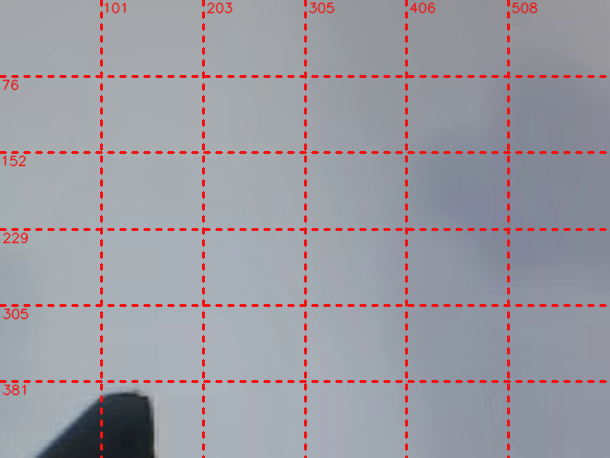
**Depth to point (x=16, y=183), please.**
Point (x=16, y=183) appears at a camera distance of 36.2 cm.

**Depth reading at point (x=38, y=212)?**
Looking through the camera, point (x=38, y=212) is about 35.9 cm away.

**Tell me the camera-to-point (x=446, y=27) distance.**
In camera coordinates, point (x=446, y=27) has a depth of 37.2 cm.

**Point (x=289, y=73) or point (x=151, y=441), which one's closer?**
Of point (x=151, y=441) and point (x=289, y=73), the lower depth value goes to point (x=151, y=441).

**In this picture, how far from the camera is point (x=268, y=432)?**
The camera sees point (x=268, y=432) at a depth of 34.4 cm.

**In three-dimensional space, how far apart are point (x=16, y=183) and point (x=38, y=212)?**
A string stretched from point (x=16, y=183) to point (x=38, y=212) would measure 1.2 cm.

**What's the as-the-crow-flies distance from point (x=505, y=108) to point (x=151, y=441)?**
The vector from point (x=505, y=108) to point (x=151, y=441) has a length of 26.8 cm.

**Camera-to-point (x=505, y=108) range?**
Point (x=505, y=108) has a depth from the camera of 36.5 cm.

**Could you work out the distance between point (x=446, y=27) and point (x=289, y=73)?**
The segment joining point (x=446, y=27) and point (x=289, y=73) has a length of 5.7 cm.

